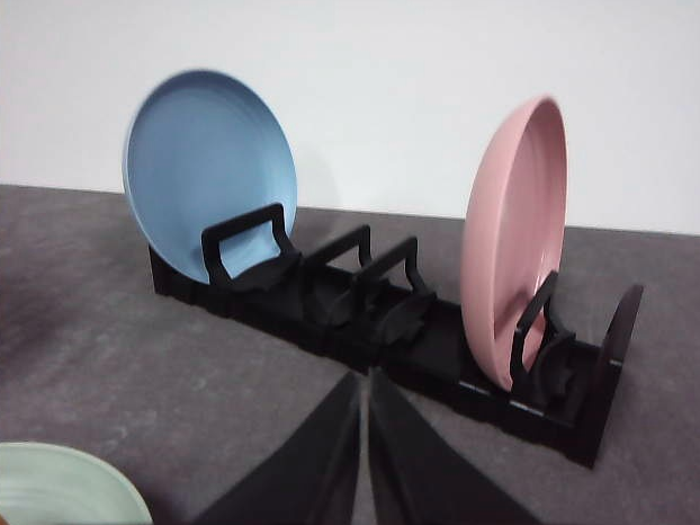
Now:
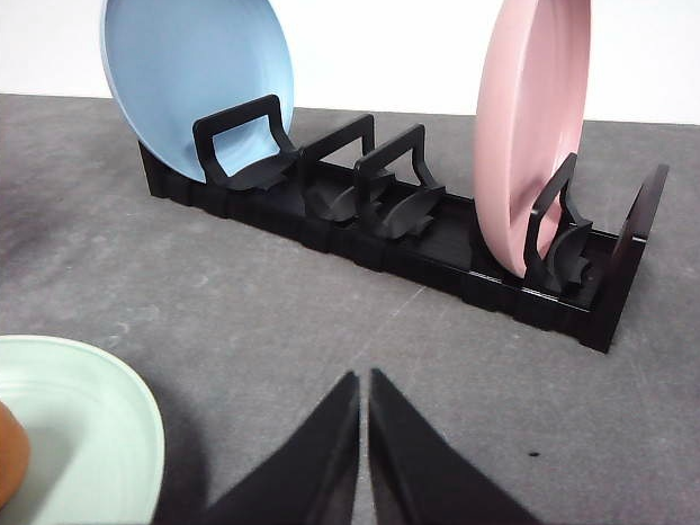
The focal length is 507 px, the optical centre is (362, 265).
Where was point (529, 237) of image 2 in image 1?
[514, 353]
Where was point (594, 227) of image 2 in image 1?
[577, 337]
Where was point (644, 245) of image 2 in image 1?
[621, 365]
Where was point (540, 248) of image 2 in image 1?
[526, 359]
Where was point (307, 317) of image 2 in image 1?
hidden
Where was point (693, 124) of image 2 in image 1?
[670, 232]
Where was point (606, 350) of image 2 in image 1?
[591, 466]
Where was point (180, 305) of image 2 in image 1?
[178, 409]
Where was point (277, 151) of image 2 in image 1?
[278, 253]
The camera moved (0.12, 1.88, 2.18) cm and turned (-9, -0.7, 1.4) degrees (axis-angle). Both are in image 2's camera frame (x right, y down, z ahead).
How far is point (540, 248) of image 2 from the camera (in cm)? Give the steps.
Same point in image 1: (526, 359)
Lens distortion: small
With the camera's turn undone = (526, 359) rotated by (9, 0.7, -1.4) degrees = (531, 274)
Parallax in y = 274 - 248 = 26 px
Pixels from centre = 274 - 265 = 9 px
Depth = (focal length * move down - pixels from centre * move ahead) / parallax = (507 * 1.88 - 9 * 2.18) / 26 = (953.16 - 19.62) / 26 = 933.54 / 26 = 35.9 cm
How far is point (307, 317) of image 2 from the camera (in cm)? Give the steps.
Same point in image 1: hidden, so can't triangulate
Depth ~ 33.0 cm
